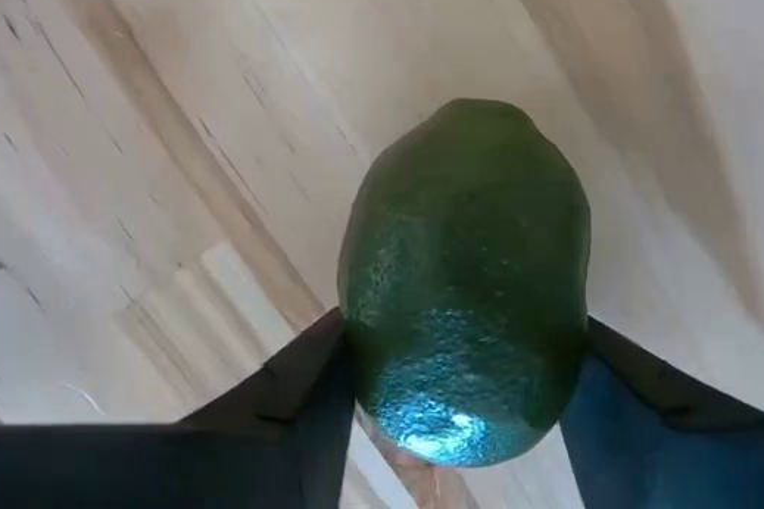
* **the green oval fruit max extent:** 6.6cm
* **required jaw opening for the green oval fruit:** 4.4cm
